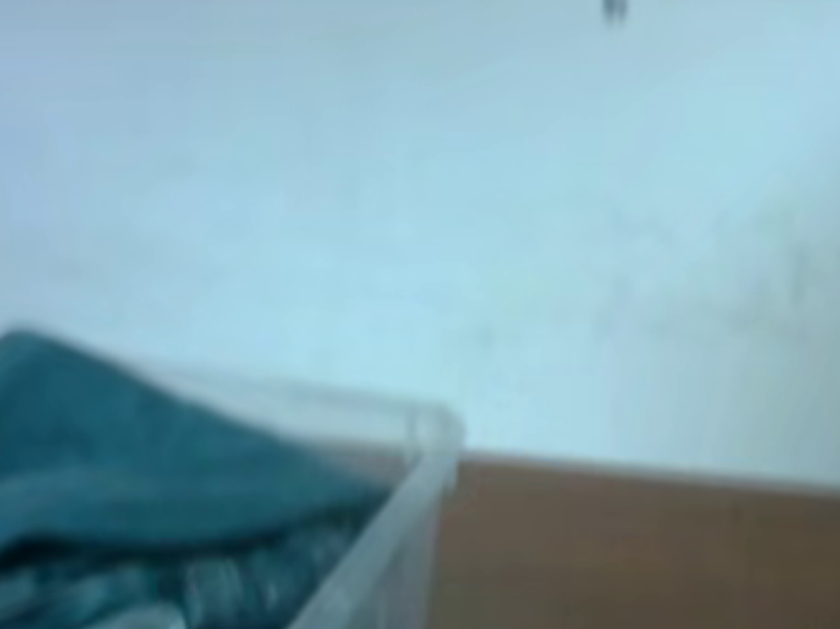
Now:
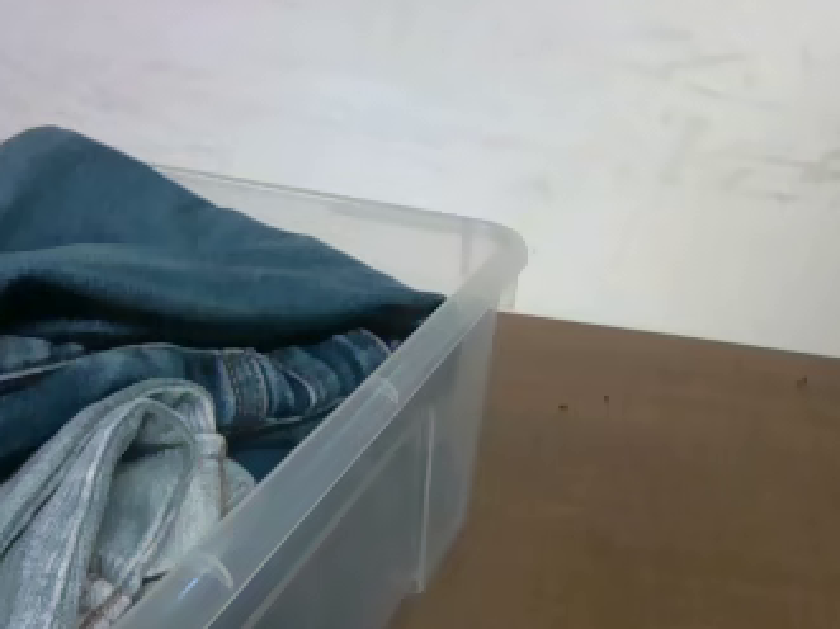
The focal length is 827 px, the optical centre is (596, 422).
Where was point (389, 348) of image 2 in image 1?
[341, 547]
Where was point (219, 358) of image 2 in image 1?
[187, 568]
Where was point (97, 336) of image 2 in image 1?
[79, 566]
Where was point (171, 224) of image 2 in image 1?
[138, 419]
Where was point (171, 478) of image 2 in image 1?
out of view
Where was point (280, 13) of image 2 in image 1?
[237, 193]
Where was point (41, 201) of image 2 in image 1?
[16, 403]
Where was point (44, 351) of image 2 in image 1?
[32, 588]
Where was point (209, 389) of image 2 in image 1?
[179, 602]
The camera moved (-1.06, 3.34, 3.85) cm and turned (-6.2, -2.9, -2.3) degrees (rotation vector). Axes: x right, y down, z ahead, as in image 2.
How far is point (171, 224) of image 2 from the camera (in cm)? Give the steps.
Same point in image 1: (138, 419)
Lens distortion: small
Without the rotation = (138, 419) rotated by (6.2, 2.9, 2.3) degrees = (190, 313)
Shift in y = 313 - 224 = 89 px
Pixels from centre = 313 - 422 = -109 px
Depth = (focal length * move down - pixels from centre * move ahead) / shift = (827 * 3.34 - (-109) * 3.85) / 89 = (2762.18 - (-419.65)) / 89 = 3181.83 / 89 = 35.8 cm
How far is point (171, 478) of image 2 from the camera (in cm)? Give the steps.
Same point in image 1: out of view, so can't triangulate
Estimated depth: about 19.8 cm
